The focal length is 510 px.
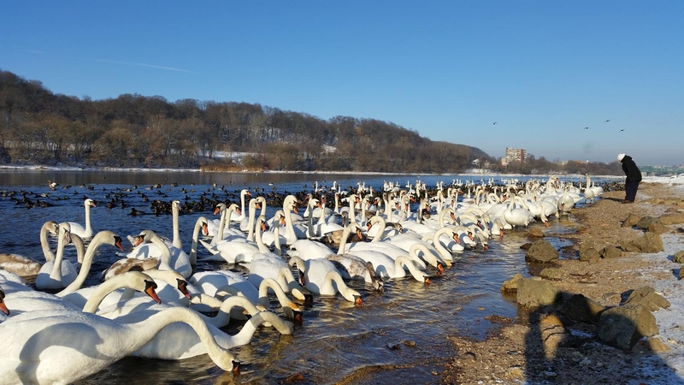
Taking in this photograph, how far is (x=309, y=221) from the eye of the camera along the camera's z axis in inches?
660

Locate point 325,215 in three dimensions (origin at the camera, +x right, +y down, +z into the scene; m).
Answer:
(-0.71, 0.97, 21.73)

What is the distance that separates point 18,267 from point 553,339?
9.90 meters

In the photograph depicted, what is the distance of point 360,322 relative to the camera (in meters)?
8.12

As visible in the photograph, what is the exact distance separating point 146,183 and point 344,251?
38.5 m

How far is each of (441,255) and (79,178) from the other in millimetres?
47205

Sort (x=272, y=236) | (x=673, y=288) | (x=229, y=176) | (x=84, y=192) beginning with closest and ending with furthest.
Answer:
(x=673, y=288)
(x=272, y=236)
(x=84, y=192)
(x=229, y=176)

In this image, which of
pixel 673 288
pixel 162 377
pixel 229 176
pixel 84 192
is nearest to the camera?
pixel 162 377

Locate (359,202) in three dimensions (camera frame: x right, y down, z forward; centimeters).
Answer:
(98, 55, 2850)

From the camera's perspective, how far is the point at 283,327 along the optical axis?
724 cm

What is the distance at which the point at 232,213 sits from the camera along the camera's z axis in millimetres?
20578

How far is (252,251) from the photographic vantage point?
12.3 m

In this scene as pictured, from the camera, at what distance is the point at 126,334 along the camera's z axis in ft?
16.7

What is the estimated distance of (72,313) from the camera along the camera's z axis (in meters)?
5.20

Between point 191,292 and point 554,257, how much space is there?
30.6 ft

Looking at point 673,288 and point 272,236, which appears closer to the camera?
point 673,288

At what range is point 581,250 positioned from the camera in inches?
500

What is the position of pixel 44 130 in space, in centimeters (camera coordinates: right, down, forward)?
(-4362, -907, 7456)

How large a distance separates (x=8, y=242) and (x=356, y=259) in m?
10.4

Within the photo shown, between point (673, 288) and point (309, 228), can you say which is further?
point (309, 228)

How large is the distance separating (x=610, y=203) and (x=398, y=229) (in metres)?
21.3

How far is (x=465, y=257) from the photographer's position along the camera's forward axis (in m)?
14.0

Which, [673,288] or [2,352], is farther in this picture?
[673,288]
